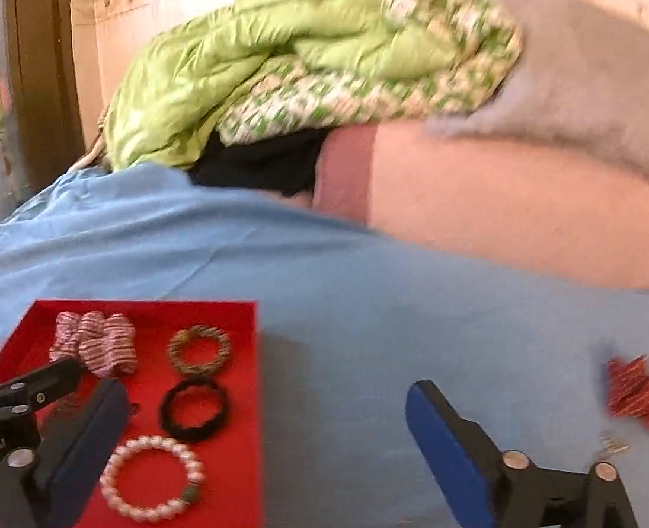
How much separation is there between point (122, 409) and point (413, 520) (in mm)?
199

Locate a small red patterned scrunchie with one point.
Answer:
[639, 393]

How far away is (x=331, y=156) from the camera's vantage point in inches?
23.76

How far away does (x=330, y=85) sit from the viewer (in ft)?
1.818

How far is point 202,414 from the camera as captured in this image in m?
0.249

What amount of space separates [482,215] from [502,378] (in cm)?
29.3

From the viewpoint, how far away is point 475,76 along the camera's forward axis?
0.475 m

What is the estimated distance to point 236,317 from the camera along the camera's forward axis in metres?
0.331

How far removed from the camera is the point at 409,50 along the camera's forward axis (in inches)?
18.85

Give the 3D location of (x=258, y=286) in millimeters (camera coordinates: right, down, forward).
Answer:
(-75, 25, 410)

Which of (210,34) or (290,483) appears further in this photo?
(210,34)

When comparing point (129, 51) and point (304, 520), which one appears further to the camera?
point (129, 51)

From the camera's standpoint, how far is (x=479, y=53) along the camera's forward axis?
1.564ft

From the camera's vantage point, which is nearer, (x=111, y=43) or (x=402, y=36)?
(x=402, y=36)

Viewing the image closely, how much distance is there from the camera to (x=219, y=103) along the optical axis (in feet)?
2.053

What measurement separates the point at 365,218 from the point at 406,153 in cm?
12.4

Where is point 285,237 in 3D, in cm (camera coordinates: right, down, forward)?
(-5.4, -3.7, 51.1)

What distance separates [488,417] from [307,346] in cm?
17.7
